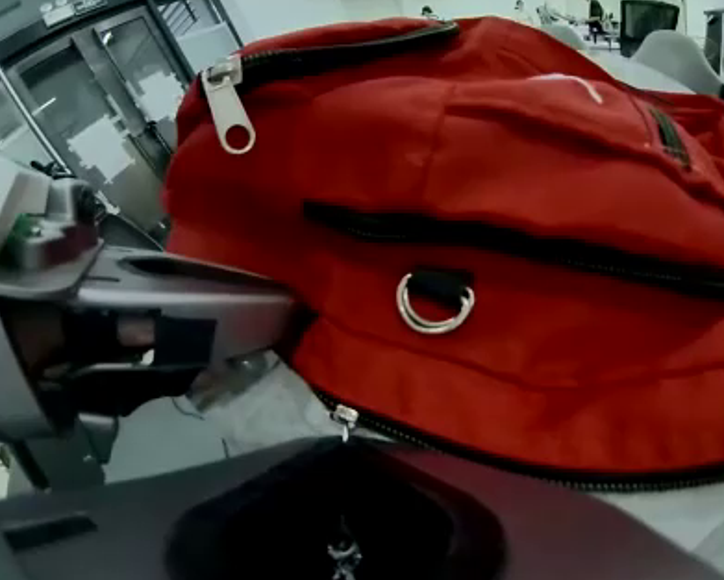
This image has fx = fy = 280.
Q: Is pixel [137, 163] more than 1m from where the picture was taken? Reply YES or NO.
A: YES.
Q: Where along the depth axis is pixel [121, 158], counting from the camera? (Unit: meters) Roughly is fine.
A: ~2.04m.
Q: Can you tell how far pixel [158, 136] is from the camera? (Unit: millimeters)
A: ~2286mm.
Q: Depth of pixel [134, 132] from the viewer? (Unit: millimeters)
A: ~2075mm.
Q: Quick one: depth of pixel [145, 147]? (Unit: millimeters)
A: ~2204mm.
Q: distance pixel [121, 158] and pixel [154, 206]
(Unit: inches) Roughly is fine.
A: ~23in.
